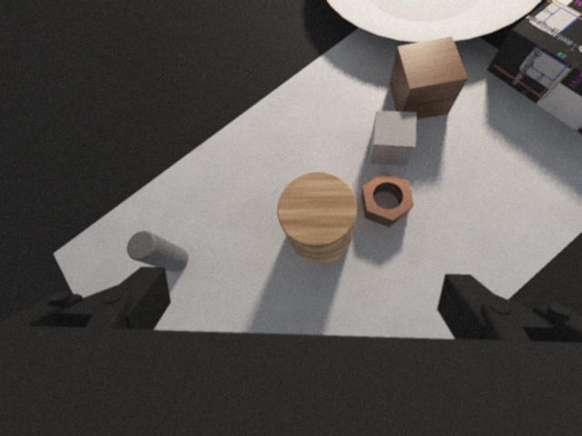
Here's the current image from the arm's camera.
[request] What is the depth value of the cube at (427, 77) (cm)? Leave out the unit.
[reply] 22.2
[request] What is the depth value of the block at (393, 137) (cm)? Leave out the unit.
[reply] 22.2
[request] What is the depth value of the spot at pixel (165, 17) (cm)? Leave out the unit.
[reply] 33.4
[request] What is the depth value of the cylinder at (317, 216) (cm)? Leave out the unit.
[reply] 18.2
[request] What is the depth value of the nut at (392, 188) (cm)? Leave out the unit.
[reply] 23.1
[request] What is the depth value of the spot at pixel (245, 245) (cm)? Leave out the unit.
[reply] 24.1
